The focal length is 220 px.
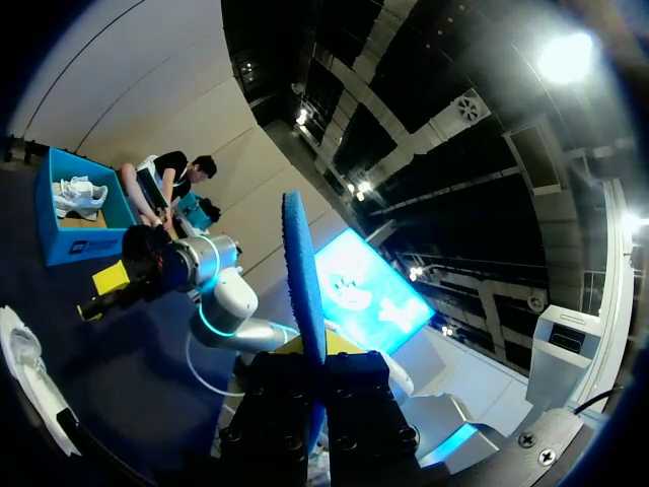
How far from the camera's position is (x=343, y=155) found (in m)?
5.776

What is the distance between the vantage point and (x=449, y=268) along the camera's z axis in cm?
528.2

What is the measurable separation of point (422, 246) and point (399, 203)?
4.729 ft

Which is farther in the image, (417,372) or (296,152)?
(296,152)

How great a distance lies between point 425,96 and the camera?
9.213ft

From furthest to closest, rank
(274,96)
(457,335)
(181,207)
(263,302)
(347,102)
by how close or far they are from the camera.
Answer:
(457,335)
(274,96)
(347,102)
(263,302)
(181,207)

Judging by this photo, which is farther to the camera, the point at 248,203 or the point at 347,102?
the point at 347,102

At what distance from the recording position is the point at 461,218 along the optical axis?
3.995 metres

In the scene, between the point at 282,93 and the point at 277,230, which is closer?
the point at 277,230

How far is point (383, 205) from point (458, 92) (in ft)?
12.970

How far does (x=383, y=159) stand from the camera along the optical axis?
15.763 ft

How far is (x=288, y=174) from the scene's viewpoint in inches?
91.99

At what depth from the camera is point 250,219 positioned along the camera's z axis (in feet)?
7.201

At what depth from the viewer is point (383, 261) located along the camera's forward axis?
1.641 metres

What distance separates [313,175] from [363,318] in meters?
5.976

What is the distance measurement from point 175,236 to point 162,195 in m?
0.449

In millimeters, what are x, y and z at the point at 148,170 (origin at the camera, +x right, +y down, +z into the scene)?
(-1176, -525, 1022)

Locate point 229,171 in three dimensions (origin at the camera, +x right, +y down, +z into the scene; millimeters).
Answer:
(-1102, -909, 2263)

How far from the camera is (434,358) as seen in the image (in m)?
2.102

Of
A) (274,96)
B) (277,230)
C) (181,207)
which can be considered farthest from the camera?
(274,96)

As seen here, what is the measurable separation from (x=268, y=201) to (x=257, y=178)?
1.121 feet

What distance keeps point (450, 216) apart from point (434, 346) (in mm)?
3178

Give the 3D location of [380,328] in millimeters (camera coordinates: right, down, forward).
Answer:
(412, 564, 1410)
